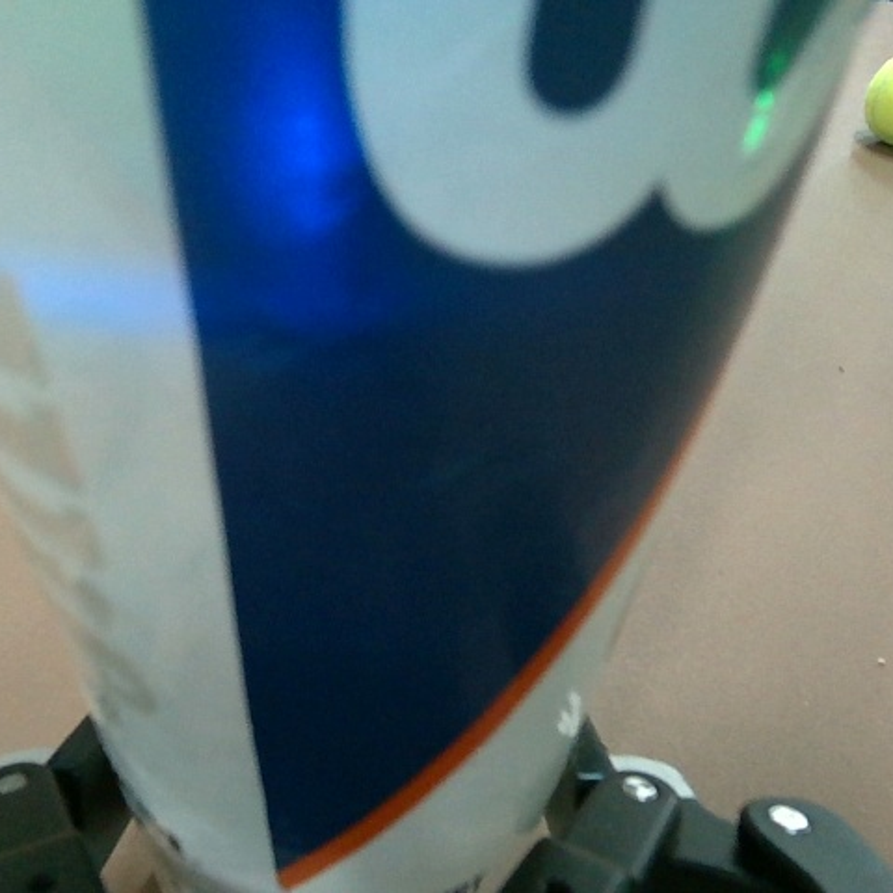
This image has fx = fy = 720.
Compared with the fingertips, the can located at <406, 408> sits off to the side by 0.012 meters to the right.
